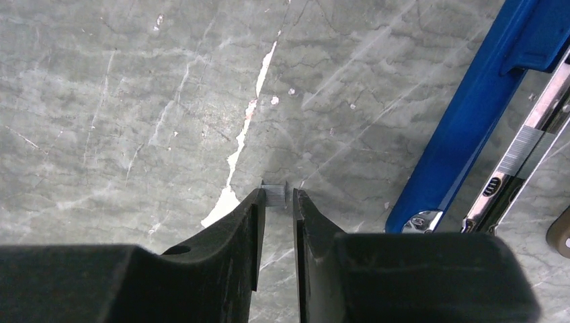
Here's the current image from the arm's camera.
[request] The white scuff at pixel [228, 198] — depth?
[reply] About 16.0 cm.
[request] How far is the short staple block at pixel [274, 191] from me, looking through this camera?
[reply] About 15.3 cm.
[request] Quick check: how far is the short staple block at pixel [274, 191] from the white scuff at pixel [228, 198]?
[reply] About 2.6 cm.
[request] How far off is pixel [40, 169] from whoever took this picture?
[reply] About 15.6 cm.
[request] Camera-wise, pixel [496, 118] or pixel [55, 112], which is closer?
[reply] Pixel [496, 118].
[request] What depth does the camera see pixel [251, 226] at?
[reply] About 11.6 cm.
